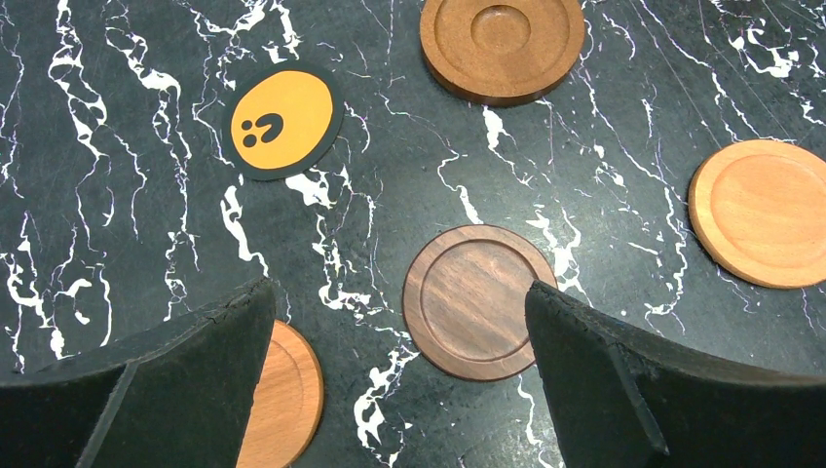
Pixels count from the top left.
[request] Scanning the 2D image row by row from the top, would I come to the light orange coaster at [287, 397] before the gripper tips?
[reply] Nope.
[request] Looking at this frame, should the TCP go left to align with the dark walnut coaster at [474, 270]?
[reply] nope
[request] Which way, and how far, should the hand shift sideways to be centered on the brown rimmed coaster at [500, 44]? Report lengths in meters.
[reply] Taken left-right from the claw, the brown rimmed coaster at [500, 44] is located 0.066 m right.
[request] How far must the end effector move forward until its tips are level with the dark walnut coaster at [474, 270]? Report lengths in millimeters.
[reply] The along-axis distance from the fingertips to the dark walnut coaster at [474, 270] works out to 61 mm.
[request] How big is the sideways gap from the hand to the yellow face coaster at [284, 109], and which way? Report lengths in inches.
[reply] The left-right offset of the yellow face coaster at [284, 109] with respect to the end effector is 3.1 in left.
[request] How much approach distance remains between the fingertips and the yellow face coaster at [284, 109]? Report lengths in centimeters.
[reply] Depth-wise, along the approach, the yellow face coaster at [284, 109] lies in front of the fingers by 16.7 cm.
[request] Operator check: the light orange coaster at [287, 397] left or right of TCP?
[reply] The light orange coaster at [287, 397] is positioned to the gripper's left.
